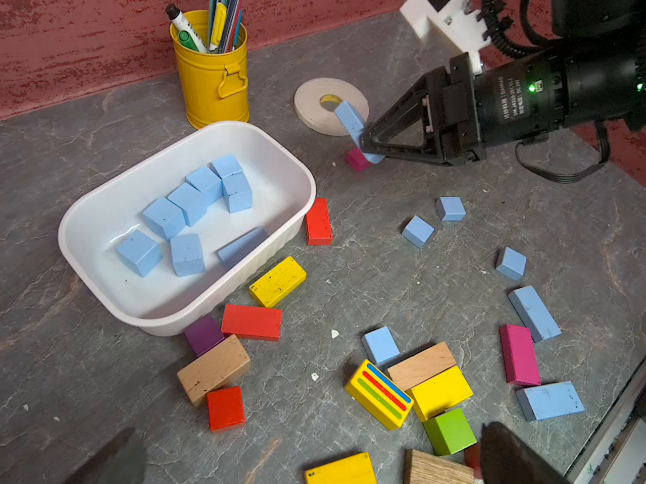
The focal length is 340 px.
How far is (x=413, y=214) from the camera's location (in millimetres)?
477

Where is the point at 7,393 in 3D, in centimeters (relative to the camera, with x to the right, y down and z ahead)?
(-28.1, 12.7, 29.2)

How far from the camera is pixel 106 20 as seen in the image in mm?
462

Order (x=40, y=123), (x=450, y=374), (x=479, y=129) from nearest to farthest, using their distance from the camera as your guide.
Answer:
(x=479, y=129)
(x=450, y=374)
(x=40, y=123)

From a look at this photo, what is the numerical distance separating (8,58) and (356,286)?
516 mm

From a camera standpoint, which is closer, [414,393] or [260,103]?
[414,393]

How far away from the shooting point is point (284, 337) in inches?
14.20

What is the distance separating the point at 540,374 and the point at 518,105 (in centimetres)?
28.8

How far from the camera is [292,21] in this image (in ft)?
2.134

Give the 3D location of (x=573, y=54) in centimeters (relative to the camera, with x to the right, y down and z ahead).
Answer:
(17.1, -12.0, 24.0)

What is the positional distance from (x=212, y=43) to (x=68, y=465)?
0.440 m

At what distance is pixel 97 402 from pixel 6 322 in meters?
0.123

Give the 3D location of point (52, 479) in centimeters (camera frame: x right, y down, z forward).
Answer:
(-22.1, 18.2, 26.8)

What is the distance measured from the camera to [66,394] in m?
0.299

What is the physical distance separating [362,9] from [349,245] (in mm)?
561

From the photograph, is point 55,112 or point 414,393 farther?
point 55,112

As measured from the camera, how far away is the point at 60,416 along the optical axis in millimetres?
291

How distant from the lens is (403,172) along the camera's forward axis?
1.694 feet

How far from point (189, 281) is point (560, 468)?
16.57 inches

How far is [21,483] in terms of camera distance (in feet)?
0.864

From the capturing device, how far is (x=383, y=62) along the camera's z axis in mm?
663

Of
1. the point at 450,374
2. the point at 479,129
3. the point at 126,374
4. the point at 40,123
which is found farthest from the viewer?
the point at 40,123

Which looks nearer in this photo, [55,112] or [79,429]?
[79,429]
